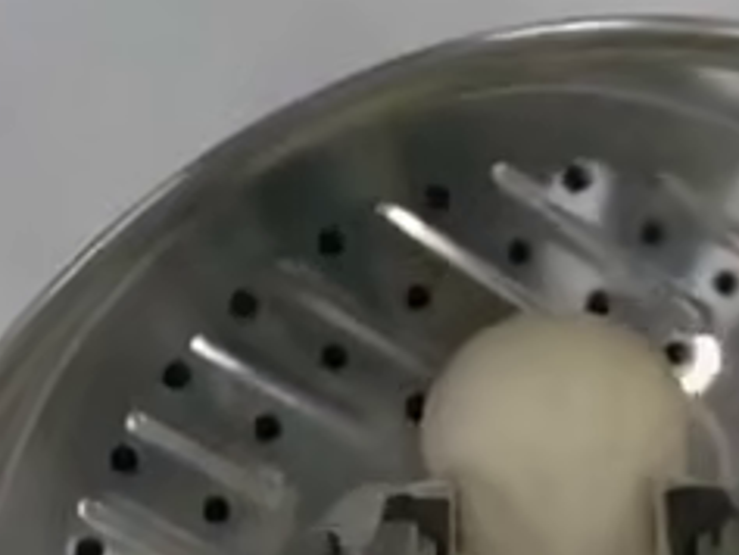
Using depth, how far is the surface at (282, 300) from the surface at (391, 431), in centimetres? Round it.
4 centimetres
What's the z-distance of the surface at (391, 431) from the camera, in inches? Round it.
10 inches
